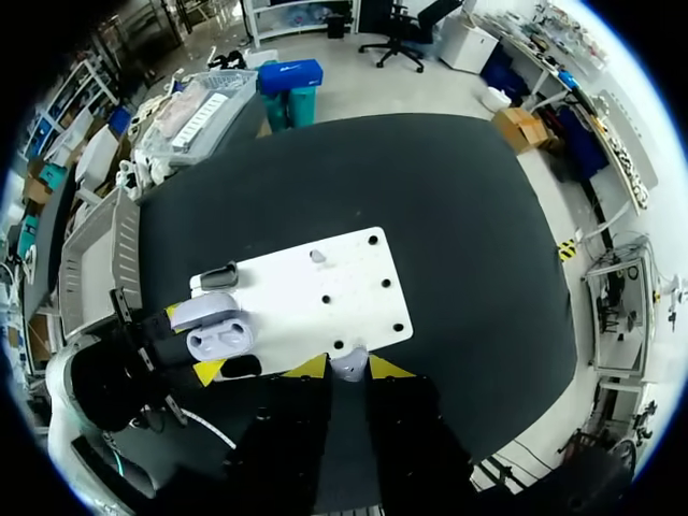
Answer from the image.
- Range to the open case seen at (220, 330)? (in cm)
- 12.0 cm
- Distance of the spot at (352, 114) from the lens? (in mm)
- 1282 mm
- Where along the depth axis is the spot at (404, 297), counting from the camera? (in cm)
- 30.4 cm
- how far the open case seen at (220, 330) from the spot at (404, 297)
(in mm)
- 241 mm
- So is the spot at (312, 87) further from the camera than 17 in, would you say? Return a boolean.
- true
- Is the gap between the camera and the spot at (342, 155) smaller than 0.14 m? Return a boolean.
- false
